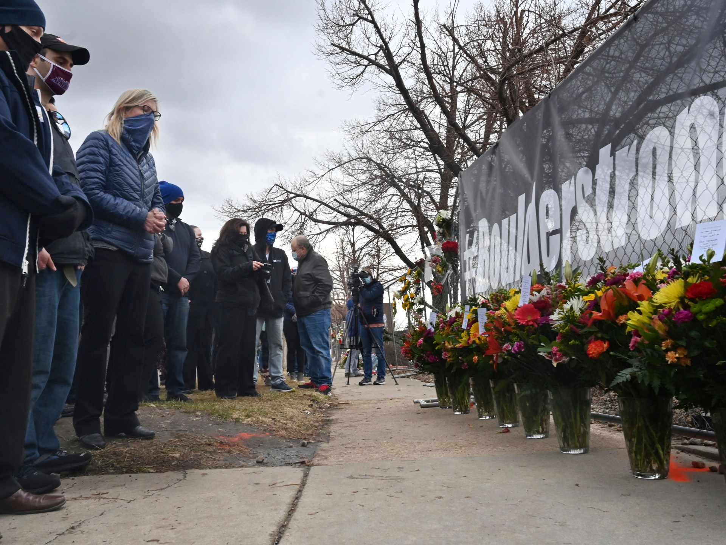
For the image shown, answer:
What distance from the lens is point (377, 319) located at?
439 inches

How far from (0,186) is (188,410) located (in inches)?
128

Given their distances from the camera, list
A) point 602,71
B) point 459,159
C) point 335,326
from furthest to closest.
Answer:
point 335,326 > point 459,159 > point 602,71

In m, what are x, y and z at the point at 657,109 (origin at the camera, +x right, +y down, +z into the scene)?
(1.48, -0.82, 3.43)

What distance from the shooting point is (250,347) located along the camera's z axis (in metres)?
6.86

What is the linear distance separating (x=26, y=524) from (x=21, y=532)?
0.38 feet

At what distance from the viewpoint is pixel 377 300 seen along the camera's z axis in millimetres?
11227

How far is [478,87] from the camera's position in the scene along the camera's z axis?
1248 centimetres

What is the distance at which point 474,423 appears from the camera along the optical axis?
5.11 m

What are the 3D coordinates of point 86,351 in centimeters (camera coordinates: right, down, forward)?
(-154, 44, 379)

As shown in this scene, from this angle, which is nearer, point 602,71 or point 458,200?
point 602,71

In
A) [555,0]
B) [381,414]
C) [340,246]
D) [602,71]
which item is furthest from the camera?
[340,246]

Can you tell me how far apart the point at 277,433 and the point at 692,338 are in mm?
3015

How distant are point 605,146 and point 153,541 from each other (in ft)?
10.3

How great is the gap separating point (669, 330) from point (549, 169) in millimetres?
2481

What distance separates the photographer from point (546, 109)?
15.6ft

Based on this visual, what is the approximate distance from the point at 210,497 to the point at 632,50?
10.2 feet

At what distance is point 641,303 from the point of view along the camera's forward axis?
253 centimetres

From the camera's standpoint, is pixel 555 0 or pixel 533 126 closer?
pixel 533 126

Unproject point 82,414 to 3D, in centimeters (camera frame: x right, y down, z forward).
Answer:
(-154, 78, 376)

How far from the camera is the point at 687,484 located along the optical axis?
2.71 meters

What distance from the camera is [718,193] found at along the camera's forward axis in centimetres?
300

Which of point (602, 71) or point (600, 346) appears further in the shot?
point (602, 71)
